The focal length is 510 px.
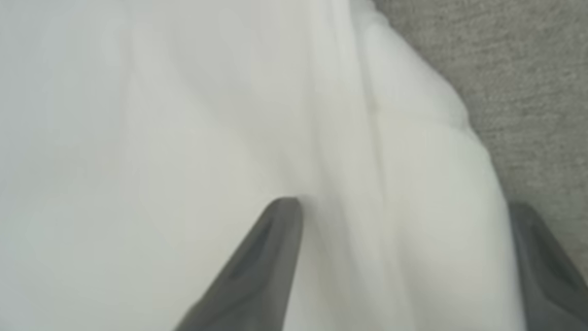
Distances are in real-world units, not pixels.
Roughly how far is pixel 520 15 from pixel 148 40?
99mm

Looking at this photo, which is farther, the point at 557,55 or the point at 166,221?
the point at 166,221

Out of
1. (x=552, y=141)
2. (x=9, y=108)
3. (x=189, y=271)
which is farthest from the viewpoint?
(x=9, y=108)

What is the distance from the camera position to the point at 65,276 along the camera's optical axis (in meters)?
0.16

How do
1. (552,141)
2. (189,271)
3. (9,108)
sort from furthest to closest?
(9,108)
(189,271)
(552,141)

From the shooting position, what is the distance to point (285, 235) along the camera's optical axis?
0.325ft

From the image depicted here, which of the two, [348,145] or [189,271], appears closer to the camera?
[348,145]

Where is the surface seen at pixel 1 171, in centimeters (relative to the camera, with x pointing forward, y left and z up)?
(18.3, 9.3, -0.2)

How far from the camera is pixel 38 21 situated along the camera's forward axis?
178mm

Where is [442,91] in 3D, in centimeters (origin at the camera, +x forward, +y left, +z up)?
(10.0, -3.0, 1.5)

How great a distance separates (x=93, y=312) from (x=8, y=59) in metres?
0.09

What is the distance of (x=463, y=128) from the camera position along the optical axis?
0.319 feet

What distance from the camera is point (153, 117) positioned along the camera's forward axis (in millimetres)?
147

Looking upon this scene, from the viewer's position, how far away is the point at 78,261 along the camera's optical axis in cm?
15.8

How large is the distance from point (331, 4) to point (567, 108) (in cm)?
5.2

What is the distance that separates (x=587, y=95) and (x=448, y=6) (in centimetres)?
3.4

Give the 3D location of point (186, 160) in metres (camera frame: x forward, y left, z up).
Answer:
(0.140, 0.027, 0.001)

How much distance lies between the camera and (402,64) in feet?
0.34

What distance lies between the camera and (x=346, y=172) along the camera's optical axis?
104 mm

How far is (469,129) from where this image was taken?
98 mm

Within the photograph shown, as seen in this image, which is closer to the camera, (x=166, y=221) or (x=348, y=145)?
(x=348, y=145)

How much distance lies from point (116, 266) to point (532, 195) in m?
0.11
